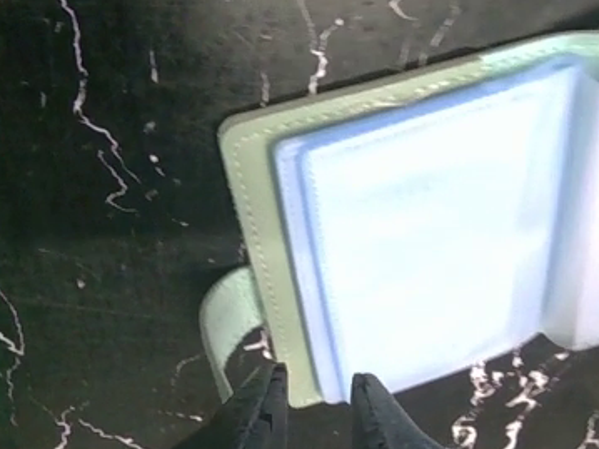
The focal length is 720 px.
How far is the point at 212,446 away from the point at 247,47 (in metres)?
0.078

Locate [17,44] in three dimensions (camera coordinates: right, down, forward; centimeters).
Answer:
(-4.9, -3.1, 13.1)

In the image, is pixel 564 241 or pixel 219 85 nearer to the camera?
pixel 219 85

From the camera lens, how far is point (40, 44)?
132mm

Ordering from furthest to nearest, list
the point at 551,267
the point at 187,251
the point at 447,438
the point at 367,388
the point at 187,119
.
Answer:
the point at 447,438, the point at 551,267, the point at 187,251, the point at 187,119, the point at 367,388

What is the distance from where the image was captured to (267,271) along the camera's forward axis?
0.578 feet

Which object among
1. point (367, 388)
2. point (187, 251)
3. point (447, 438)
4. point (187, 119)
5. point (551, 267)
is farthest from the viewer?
point (447, 438)

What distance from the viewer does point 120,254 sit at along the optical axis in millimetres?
166

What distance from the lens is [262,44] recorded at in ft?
0.469

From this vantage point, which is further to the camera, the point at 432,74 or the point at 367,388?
the point at 432,74

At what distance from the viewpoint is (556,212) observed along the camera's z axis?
18.5 centimetres

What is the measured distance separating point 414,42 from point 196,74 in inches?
1.77

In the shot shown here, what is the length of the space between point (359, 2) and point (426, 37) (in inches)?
0.68

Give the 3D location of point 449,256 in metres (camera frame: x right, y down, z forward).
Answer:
(0.039, 0.008, 0.185)

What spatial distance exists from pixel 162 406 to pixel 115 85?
4.00 inches

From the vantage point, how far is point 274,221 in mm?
167

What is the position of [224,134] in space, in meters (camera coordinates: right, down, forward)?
(-0.015, -0.018, 0.152)

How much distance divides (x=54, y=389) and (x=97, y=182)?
0.222ft

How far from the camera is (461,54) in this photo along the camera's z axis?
0.156 meters

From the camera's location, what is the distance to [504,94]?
15.9 cm

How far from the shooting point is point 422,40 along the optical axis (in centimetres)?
15.2

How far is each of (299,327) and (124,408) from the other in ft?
0.184
